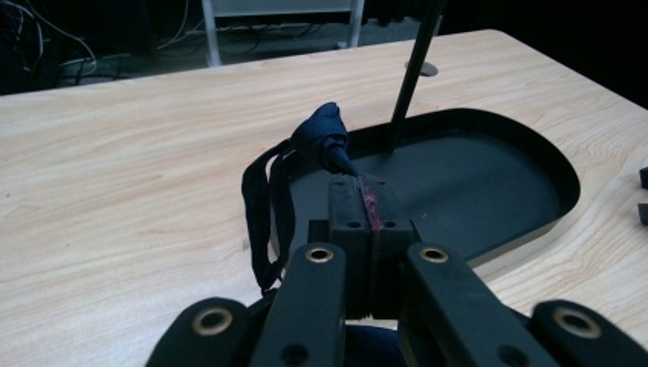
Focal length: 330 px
Operator: How far is the point at (422, 129) to the upright post located at (413, 69) (inches)?
Robot: The 3D distance between the point at (422, 129) and the upright post located at (413, 69) comes to 3.7 inches.
Operator: How far is the point at (25, 89) to the point at (174, 185) (inches)?
Robot: The 3D distance between the point at (25, 89) and the point at (174, 185) comes to 53.5 inches.
Operator: How far is the point at (586, 64) to the point at (535, 159) (inches)?
Robot: The 3D distance between the point at (586, 64) and the point at (535, 159) comes to 25.4 inches.
Operator: How far is the point at (352, 81) to the point at (219, 20) (inches)?
Robot: The 3D distance between the point at (352, 81) and the point at (219, 20) comes to 68.1 inches.
Operator: How far away does the upright post located at (413, 69) sit from the point where this was shot (inches)?
Robot: The upright post located at (413, 69) sits 11.0 inches from the camera.
Operator: Which one is more in the foreground, the point at (219, 20) or the point at (352, 81)?
Robot: Of the point at (219, 20) and the point at (352, 81), the camera is closer to the point at (352, 81).
